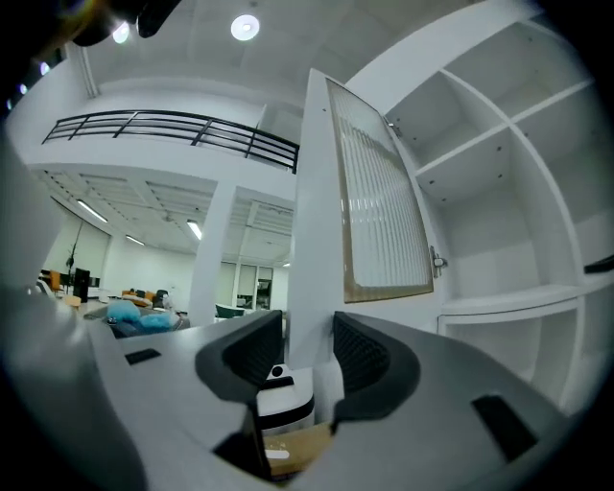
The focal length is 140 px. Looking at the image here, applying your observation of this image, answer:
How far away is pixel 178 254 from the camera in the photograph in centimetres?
374.8

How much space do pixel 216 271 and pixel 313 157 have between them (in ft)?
4.704

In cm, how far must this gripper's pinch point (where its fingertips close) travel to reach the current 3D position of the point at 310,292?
1.8

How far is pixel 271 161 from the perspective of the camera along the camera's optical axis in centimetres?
204.5

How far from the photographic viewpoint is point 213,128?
5.357 ft

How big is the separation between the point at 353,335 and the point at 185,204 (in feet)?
9.975

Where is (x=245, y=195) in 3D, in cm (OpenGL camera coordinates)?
(-75.5, 57.9, -163.8)

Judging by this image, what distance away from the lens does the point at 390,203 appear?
0.175m

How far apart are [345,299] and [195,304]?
146.0 cm

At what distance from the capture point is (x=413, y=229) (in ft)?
0.614

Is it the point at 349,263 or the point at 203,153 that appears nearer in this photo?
the point at 349,263

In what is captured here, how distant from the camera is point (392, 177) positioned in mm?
202

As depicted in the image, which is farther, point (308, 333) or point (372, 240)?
point (372, 240)

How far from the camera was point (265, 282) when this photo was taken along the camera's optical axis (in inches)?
229.58

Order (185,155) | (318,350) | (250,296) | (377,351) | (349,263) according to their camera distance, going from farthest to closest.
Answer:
1. (250,296)
2. (185,155)
3. (349,263)
4. (318,350)
5. (377,351)

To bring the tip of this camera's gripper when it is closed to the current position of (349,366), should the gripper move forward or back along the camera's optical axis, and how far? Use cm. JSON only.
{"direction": "back", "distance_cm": 3.5}

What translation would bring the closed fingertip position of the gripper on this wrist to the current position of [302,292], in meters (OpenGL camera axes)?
(0.004, 0.016, 0.002)

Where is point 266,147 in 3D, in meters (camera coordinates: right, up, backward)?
(-0.660, 1.536, -2.040)

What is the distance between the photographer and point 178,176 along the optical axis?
4.079 feet

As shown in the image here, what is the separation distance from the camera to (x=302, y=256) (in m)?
0.111

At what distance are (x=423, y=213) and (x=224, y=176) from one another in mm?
1802

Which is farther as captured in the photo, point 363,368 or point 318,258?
point 318,258

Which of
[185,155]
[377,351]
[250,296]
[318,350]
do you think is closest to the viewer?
[377,351]

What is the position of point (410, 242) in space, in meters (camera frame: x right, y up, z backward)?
(0.139, 0.001, -0.173)

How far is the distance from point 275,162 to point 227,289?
190.39 inches

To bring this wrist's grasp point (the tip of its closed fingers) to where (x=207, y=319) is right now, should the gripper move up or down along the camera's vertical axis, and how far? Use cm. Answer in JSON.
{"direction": "down", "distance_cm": 64.1}

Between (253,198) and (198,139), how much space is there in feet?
4.152
